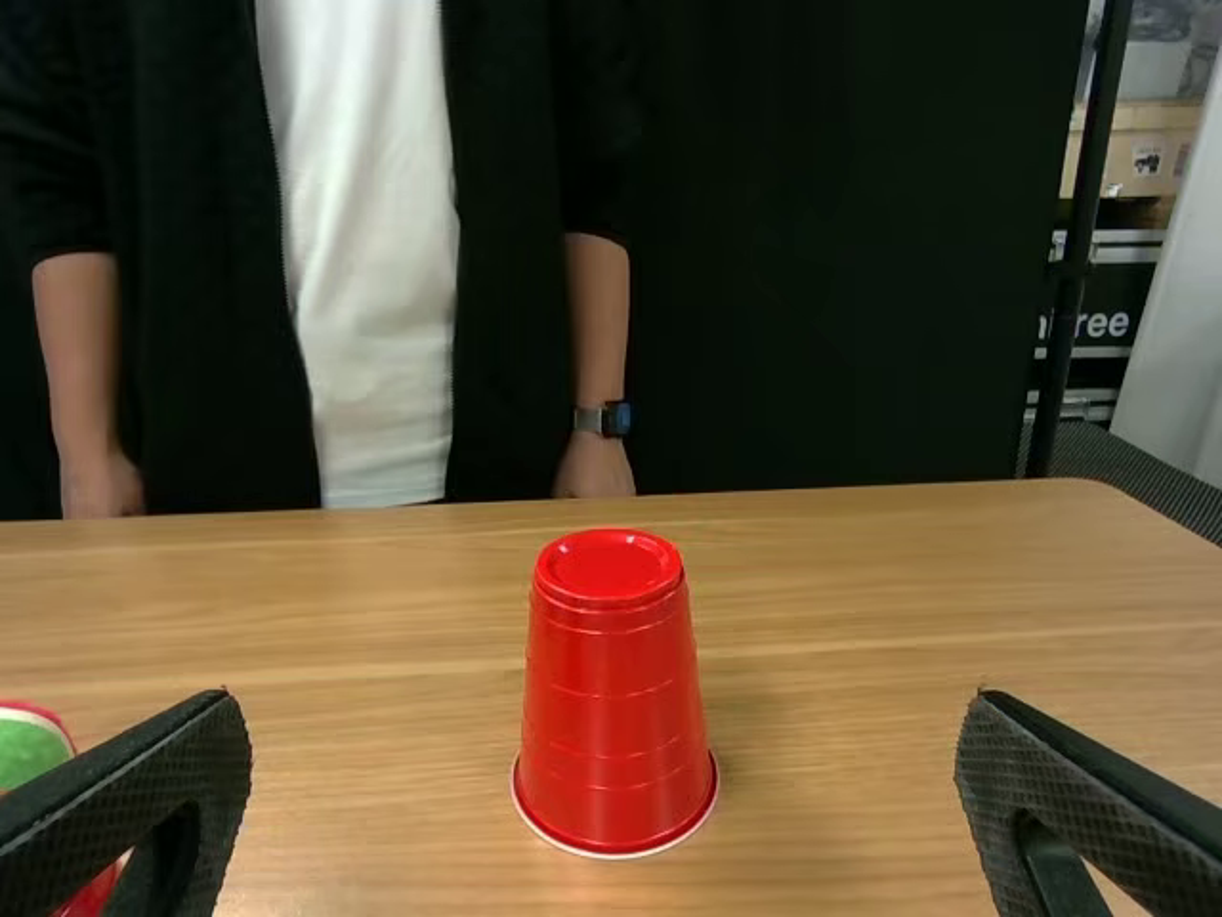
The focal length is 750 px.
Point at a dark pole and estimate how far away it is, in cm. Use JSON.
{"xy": [1051, 390], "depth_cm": 115.0}
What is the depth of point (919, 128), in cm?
82.4
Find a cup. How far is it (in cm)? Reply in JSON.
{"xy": [613, 768], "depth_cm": 30.1}
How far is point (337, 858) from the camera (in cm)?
31.1
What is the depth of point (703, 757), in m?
0.33
